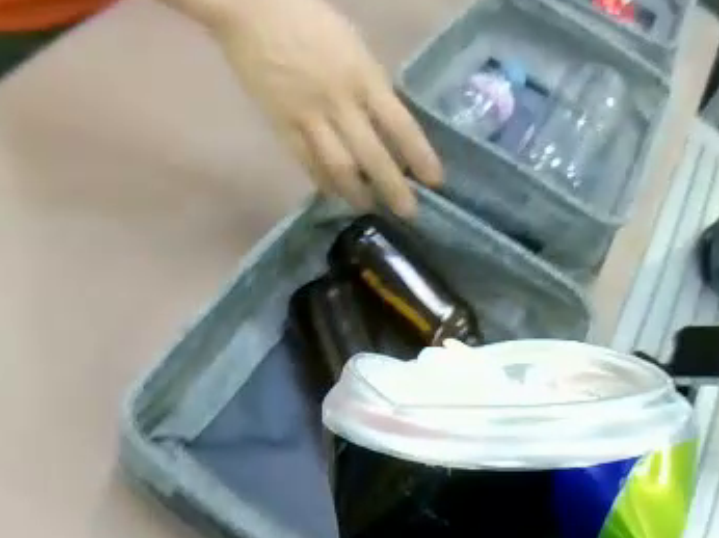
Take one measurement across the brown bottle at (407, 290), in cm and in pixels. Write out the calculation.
Physical span ≈ 4.3 cm
Endpoints: (391, 311), (429, 264)
Apparent span = √((429 − 391)² + (311 − 264)²) = 60 px
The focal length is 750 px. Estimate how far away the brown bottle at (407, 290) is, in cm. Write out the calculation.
Distance = focal length × physical span ÷ apparent span = 750 × 4.3 ÷ 60 = 53.8 cm
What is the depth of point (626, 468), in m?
0.093
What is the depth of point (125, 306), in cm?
54.0
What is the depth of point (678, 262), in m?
0.895
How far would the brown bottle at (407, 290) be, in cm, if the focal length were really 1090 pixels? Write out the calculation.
Distance = focal length × physical span ÷ apparent span = 1090 × 4.3 ÷ 60 = 78.1 cm
